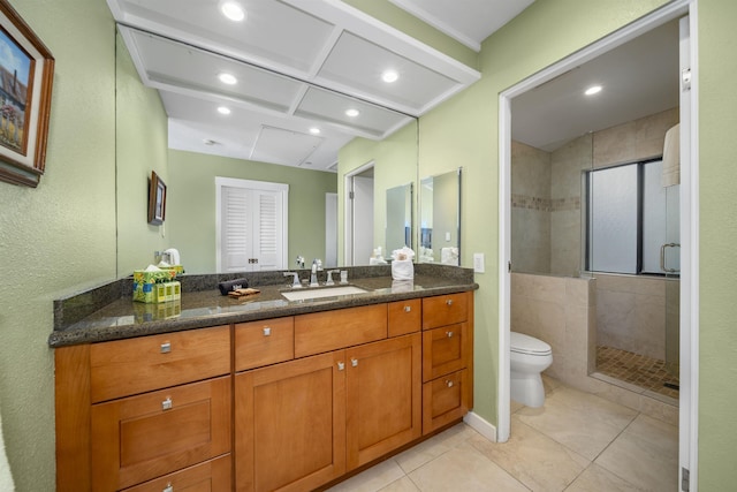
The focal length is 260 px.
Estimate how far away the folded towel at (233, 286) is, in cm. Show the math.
Opposite edges: (219, 290), (247, 280)
Actual size ≈ 16.0 cm
Size in pixels = √((247 - 219)² + (290 - 280)²) = 30 px
Depth = focal length × actual size / size in pixels = 260 × 16.0 / 30 = 138.7 cm
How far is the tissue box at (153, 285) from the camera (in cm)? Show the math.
Opposite edges: (132, 285), (180, 285)
Actual size ≈ 21.3 cm
Size in pixels = 180 - 132 = 48 px
Depth = focal length × actual size / size in pixels = 260 × 21.3 / 48 = 115.4 cm
